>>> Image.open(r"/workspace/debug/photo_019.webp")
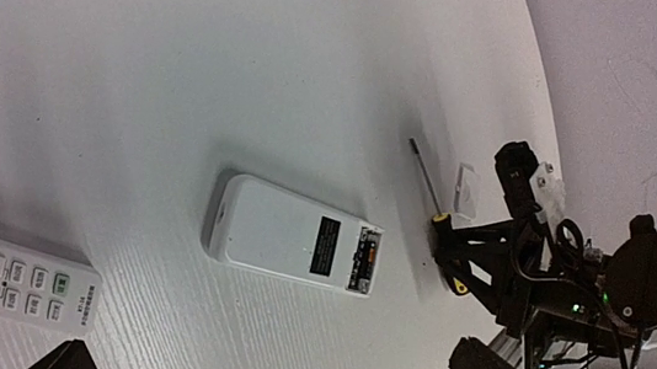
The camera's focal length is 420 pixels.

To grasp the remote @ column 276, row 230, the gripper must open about 2 inches.
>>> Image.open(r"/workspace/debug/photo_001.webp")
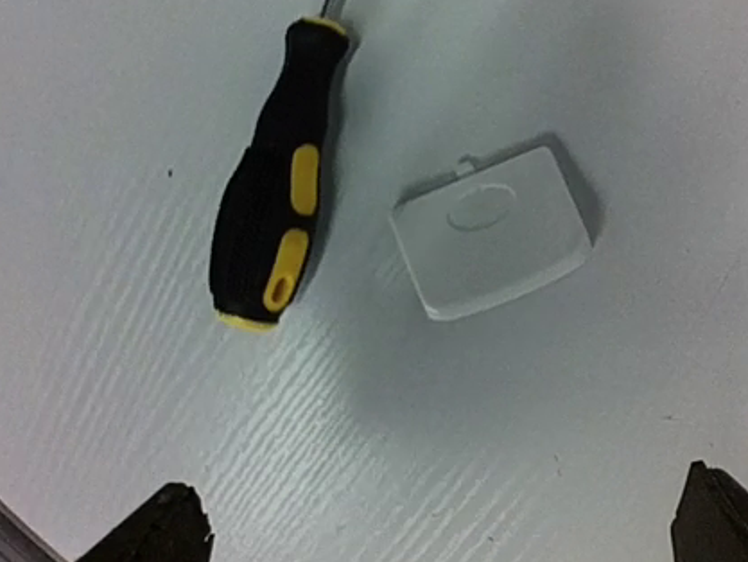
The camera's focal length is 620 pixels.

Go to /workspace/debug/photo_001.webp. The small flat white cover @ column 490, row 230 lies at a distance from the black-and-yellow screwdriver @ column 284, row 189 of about 2 inches.
